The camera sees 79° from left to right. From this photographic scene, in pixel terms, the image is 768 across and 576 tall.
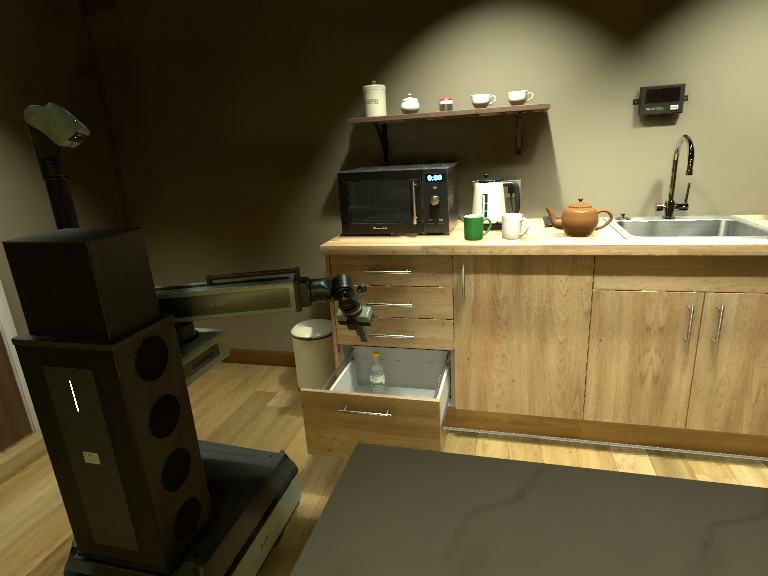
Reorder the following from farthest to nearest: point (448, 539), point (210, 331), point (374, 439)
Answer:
point (374, 439), point (210, 331), point (448, 539)

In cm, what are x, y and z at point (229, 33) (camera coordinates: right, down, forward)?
(-80.6, -132.7, 244.7)

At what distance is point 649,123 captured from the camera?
2091 millimetres

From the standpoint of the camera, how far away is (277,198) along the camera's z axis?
2.65 m

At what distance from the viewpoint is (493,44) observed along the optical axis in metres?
2.15

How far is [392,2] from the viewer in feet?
7.25

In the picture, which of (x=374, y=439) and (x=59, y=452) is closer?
(x=59, y=452)

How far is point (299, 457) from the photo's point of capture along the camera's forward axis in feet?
6.83

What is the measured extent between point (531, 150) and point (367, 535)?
1997mm

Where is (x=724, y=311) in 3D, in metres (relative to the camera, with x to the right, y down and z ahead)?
(1.238, 0.085, 1.707)

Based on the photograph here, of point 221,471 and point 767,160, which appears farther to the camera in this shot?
point 767,160

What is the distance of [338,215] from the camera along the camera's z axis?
8.505 ft

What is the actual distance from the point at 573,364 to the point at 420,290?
69.0 centimetres

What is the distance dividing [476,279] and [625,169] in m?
0.94

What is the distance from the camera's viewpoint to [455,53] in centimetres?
220.6

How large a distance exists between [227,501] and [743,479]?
1894 millimetres

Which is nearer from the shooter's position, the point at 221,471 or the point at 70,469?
the point at 70,469

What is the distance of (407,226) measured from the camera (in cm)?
206.1

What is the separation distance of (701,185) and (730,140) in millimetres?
208

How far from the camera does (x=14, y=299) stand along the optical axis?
2.29m

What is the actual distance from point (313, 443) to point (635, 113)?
6.514ft

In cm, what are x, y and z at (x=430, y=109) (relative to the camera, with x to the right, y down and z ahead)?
(22.9, -87.8, 230.7)

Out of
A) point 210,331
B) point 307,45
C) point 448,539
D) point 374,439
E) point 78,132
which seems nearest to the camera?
point 448,539
